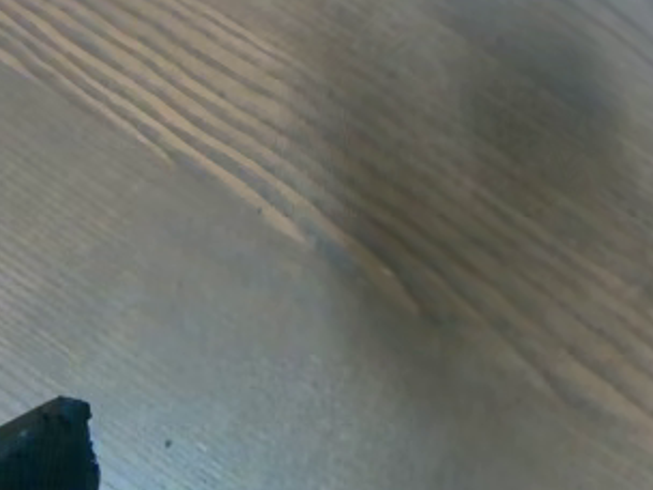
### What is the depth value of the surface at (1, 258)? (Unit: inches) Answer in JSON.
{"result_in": 13.1}

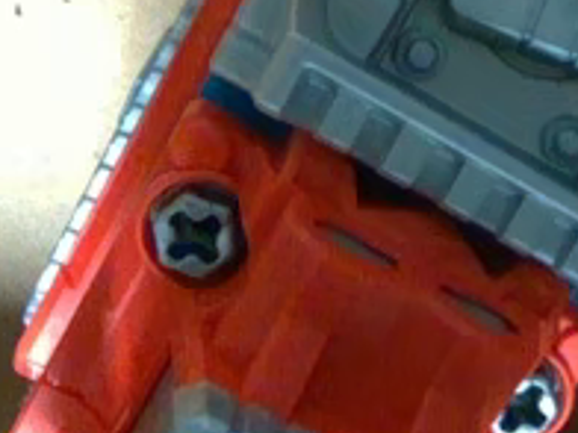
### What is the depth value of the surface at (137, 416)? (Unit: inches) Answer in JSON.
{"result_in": 4.0}

